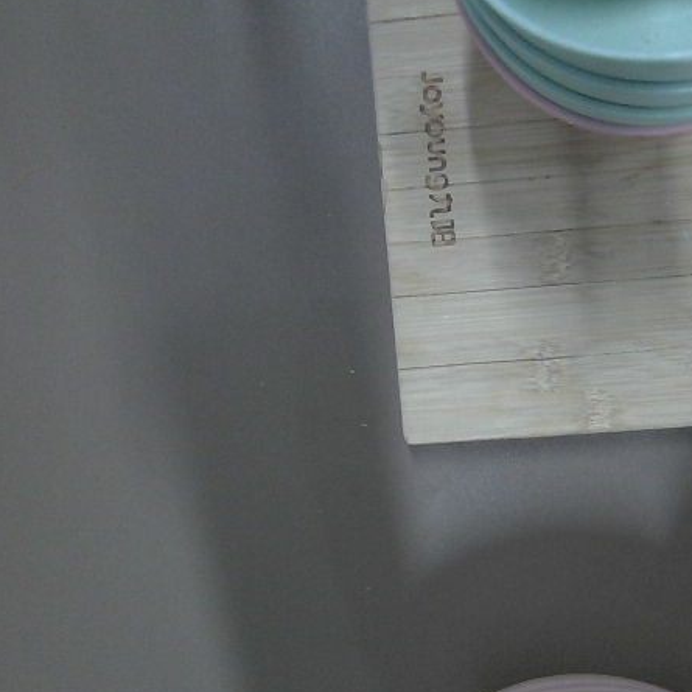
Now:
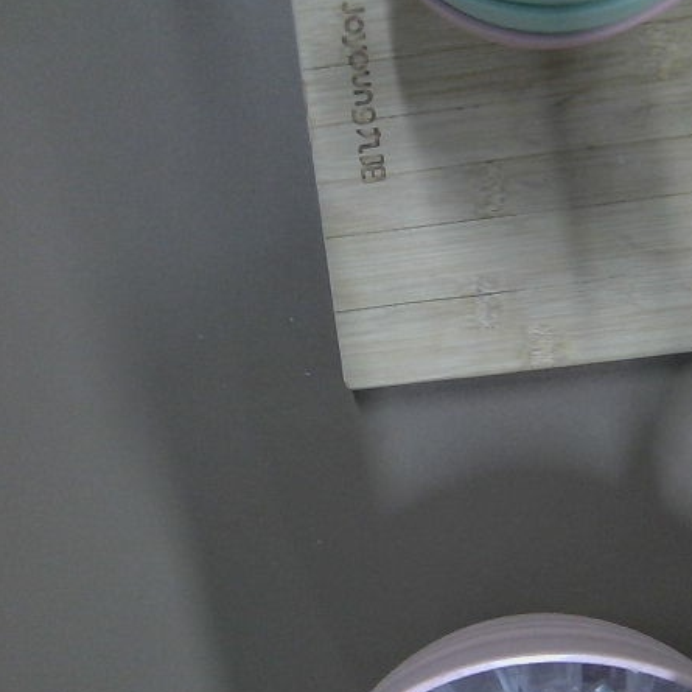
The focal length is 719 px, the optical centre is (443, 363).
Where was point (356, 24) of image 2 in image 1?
[434, 93]
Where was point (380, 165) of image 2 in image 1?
[450, 230]
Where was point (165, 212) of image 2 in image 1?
[235, 262]
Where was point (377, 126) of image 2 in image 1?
[449, 192]
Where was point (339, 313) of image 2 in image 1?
[402, 370]
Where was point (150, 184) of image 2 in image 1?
[221, 234]
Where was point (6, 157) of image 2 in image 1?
[82, 202]
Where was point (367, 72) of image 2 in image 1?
[443, 140]
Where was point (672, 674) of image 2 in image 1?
out of view
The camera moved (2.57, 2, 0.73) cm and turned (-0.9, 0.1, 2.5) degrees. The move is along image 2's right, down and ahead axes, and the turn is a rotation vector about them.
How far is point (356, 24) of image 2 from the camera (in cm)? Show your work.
Match in image 1: (434, 93)
Lens distortion: small
Without the rotation = (434, 93) rotated by (0.9, -0.1, -2.5) degrees = (421, 81)
Parallax in x = 421 − 356 = 65 px
Pixels from centre = 421 − 443 = -22 px
Depth = (focal length × move right − pixels from centre × move ahead) / parallax = (719 × 2.57 − (-22) × 0.73) / 65 = (1847.83 − (-16.06)) / 65 = 1863.89 / 65 = 28.7 cm
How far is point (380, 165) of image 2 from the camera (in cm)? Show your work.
Match in image 1: (450, 230)
Lens distortion: small
Without the rotation = (450, 230) rotated by (0.9, -0.1, -2.5) degrees = (443, 218)
Parallax in x = 443 − 380 = 63 px
Pixels from centre = 443 − 443 = 0 px
Depth = (focal length × move right − pixels from centre × move ahead) / parallax = (719 × 2.57 − 0 × 0.73) / 63 = (1847.83 − 0) / 63 = 1847.83 / 63 = 29.3 cm
